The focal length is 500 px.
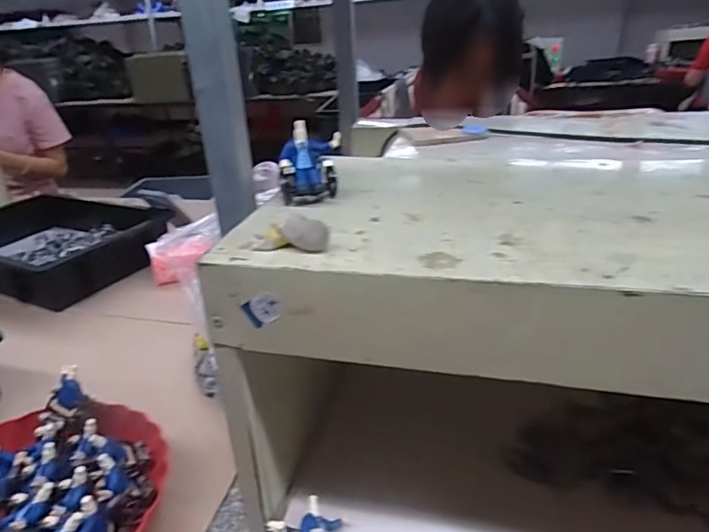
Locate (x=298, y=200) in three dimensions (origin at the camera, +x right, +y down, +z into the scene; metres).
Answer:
(-0.048, -0.056, 0.420)

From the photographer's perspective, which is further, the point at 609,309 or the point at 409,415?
the point at 409,415

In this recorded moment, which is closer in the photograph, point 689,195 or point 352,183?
point 689,195

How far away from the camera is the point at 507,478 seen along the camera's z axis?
1.639 ft

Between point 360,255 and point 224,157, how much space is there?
17.7 cm

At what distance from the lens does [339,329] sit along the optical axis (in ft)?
1.070

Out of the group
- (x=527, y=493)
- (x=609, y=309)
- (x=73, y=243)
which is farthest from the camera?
(x=73, y=243)

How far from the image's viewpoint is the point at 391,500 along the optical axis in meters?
0.505

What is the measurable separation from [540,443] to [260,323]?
1.104 feet

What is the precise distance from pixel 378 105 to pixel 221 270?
3.209 ft

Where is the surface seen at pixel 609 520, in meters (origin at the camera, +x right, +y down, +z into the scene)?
(0.224, 0.225, 0.452)

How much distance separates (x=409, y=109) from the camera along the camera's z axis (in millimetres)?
1200

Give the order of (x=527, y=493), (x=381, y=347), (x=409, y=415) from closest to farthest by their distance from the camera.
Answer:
1. (x=381, y=347)
2. (x=527, y=493)
3. (x=409, y=415)

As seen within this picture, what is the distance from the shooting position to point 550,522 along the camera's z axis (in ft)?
1.535

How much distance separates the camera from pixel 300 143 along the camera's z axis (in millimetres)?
415

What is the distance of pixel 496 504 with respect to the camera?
490mm

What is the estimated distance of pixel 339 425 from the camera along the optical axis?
1.780 ft

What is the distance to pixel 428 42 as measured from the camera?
1030 millimetres

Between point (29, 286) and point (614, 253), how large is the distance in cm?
89.4

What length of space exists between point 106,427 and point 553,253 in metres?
0.485

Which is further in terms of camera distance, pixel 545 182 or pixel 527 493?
pixel 527 493

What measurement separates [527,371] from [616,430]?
0.974 feet

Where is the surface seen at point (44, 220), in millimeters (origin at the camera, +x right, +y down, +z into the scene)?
(-857, -127, 1331)
